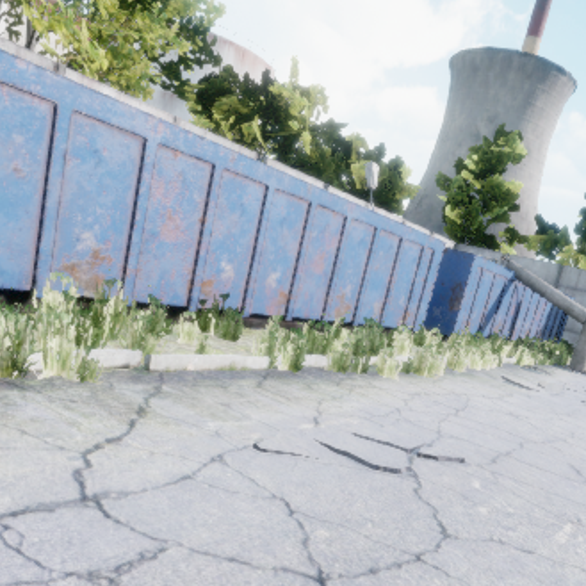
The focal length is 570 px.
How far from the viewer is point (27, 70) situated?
5.81 metres

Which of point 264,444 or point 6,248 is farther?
point 6,248

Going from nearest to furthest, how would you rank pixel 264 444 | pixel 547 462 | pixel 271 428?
pixel 264 444, pixel 271 428, pixel 547 462

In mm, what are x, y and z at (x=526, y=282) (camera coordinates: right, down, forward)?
(6932, -301, 16460)

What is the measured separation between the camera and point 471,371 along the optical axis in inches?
392

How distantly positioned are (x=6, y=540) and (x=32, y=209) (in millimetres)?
4489

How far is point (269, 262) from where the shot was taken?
875 cm

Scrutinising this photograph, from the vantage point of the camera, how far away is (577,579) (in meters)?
2.65

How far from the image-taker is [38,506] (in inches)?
96.2

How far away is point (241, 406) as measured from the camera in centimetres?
457

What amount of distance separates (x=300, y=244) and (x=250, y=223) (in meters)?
1.14

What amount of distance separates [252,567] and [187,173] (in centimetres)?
578

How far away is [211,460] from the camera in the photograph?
333cm

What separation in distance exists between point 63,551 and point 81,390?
2.10 meters

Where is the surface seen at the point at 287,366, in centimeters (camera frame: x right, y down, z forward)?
(-4, 84, 643)

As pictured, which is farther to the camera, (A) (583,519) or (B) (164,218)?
(B) (164,218)

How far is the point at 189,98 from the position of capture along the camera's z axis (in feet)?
71.6

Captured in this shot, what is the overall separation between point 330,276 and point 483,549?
735 centimetres

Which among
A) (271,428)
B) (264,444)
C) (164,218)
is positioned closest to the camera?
(264,444)

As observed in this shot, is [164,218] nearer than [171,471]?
No

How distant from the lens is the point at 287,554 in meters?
2.40

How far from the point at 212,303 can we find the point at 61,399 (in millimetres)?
3780

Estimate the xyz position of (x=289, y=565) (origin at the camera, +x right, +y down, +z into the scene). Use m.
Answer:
(-0.02, 1.17, 2.31)
